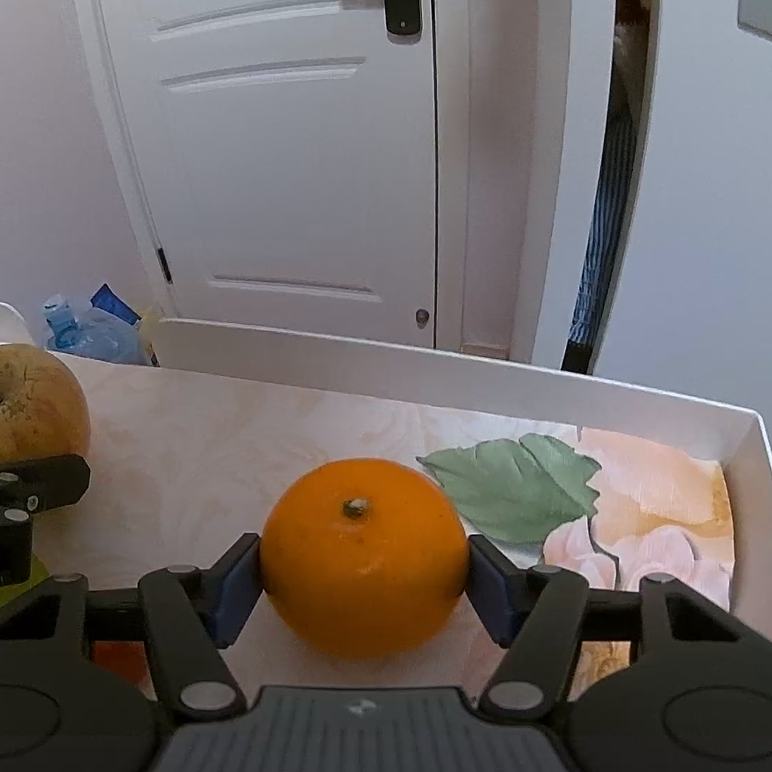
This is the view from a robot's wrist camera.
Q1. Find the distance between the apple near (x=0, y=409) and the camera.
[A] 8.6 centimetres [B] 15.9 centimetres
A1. B

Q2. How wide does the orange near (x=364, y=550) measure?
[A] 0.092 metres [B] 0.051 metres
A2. B

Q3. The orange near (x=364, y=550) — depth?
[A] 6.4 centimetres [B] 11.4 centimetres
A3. B

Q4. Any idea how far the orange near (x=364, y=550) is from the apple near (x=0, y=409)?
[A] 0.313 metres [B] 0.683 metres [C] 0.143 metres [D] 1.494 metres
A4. C

